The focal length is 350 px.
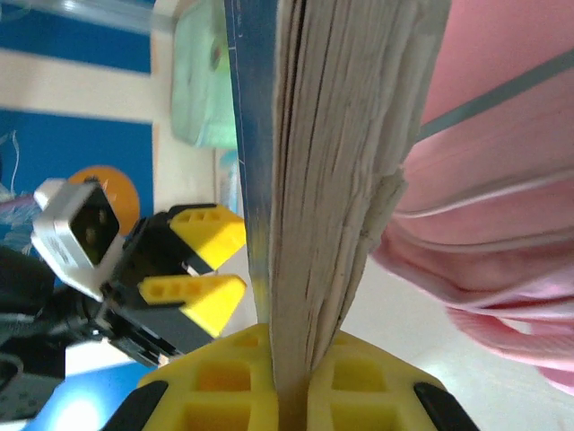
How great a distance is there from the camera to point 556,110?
0.610ft

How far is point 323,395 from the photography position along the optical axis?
0.195ft

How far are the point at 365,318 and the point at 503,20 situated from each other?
1.007 ft

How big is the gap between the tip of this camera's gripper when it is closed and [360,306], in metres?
0.335

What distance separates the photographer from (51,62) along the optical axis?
2.325 ft

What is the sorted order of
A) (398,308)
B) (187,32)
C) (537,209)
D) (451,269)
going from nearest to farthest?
1. (537,209)
2. (451,269)
3. (398,308)
4. (187,32)

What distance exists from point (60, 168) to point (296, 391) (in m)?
0.806

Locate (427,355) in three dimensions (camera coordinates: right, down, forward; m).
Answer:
(0.136, 0.133, 0.330)

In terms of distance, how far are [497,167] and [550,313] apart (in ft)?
0.281

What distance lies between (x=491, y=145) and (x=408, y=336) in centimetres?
21.4

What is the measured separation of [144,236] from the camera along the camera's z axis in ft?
0.887

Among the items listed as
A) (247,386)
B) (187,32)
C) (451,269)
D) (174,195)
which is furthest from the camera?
(174,195)

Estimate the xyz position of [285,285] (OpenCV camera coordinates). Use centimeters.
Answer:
(0.0, 1.2, 6.2)

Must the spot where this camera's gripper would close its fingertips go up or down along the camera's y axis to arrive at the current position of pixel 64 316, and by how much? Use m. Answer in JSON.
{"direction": "down", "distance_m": 0.046}

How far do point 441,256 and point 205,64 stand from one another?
51.0 cm

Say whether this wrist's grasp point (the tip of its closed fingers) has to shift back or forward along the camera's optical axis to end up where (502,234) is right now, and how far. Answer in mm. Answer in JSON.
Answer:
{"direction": "forward", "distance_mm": 113}

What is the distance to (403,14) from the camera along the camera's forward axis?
5.2cm

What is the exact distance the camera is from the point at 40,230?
0.200 meters

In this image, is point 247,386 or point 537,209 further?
point 537,209

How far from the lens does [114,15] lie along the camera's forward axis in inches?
29.77

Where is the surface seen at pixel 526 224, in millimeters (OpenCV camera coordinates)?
(136, 6, 195)

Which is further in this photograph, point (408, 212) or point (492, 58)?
point (408, 212)

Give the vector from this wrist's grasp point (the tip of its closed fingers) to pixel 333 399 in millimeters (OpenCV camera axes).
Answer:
(7, -3, -35)

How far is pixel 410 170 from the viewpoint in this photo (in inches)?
10.27

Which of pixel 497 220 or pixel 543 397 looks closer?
pixel 497 220

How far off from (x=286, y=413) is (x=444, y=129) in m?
0.224

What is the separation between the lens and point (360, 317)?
1.338ft
